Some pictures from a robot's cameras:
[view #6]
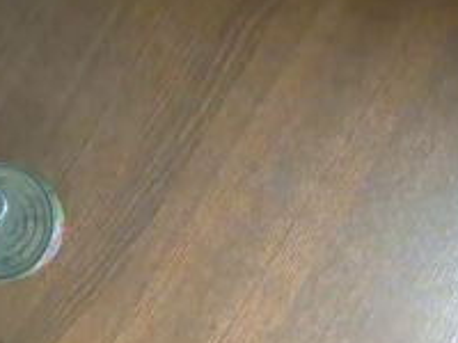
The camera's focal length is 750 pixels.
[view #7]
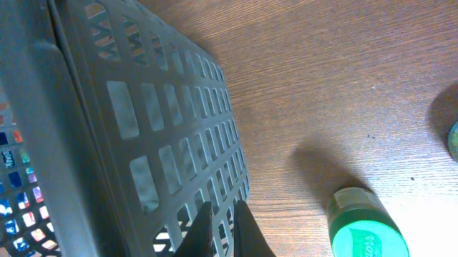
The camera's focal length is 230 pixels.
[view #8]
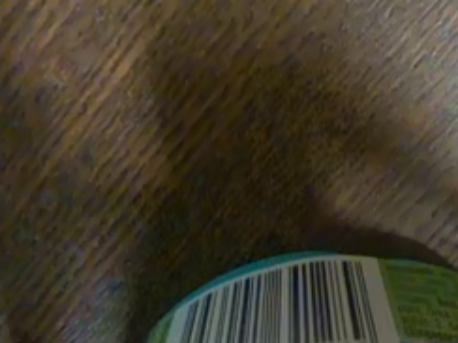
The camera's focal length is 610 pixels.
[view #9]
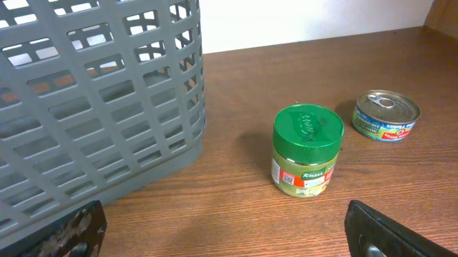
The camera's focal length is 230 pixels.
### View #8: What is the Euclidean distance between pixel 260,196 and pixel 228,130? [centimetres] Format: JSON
{"value_cm": 1.1}

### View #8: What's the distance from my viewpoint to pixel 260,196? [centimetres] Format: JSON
{"value_cm": 8.9}

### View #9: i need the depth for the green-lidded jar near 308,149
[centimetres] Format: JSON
{"value_cm": 20.5}

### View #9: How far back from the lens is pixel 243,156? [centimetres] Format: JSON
{"value_cm": 31.3}

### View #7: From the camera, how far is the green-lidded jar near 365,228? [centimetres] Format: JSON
{"value_cm": 21.9}

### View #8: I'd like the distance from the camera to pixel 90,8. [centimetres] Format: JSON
{"value_cm": 8.2}

